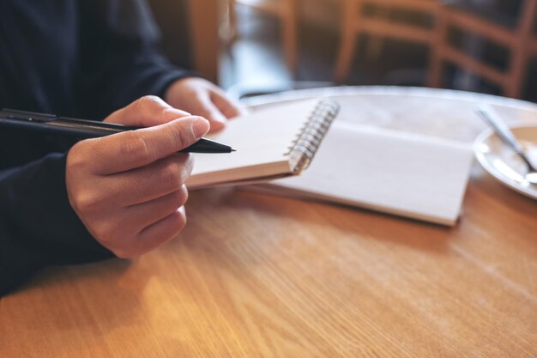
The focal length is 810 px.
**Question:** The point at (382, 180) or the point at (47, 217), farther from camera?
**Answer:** The point at (382, 180).

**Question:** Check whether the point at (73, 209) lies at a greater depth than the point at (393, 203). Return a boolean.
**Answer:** False

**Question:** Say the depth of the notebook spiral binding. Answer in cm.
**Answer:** 57.3 centimeters.

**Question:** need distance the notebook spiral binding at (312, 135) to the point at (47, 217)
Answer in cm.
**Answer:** 19.0 centimeters.

